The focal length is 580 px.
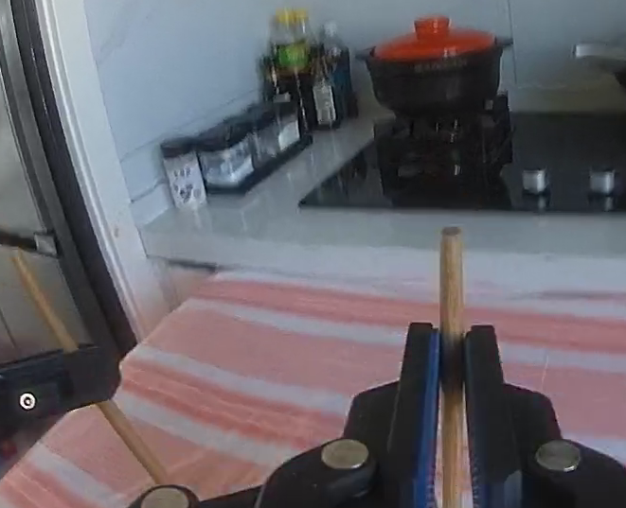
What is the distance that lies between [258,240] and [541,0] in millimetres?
696

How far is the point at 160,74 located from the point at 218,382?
1.753ft

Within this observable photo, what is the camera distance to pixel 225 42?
1.029 metres

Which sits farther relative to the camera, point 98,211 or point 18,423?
point 98,211

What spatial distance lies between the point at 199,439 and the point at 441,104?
1.900ft

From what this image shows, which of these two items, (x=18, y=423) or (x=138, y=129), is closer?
(x=18, y=423)

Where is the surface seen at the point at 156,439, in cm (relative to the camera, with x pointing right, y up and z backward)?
(-15.9, -18.2, -54.0)

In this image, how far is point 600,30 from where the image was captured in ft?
3.032

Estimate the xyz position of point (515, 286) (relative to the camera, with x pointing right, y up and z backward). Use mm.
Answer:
(222, -38, -615)

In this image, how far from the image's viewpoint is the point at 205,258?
845mm

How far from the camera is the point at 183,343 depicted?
0.679 m

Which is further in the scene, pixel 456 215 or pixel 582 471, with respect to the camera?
pixel 456 215

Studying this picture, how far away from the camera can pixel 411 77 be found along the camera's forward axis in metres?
0.810

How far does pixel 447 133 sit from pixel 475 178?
104 mm

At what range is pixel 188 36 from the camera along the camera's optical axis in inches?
37.26

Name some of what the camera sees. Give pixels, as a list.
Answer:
- chopstick (448, 289)

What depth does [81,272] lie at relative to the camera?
0.915 meters

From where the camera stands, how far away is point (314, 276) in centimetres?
74.5
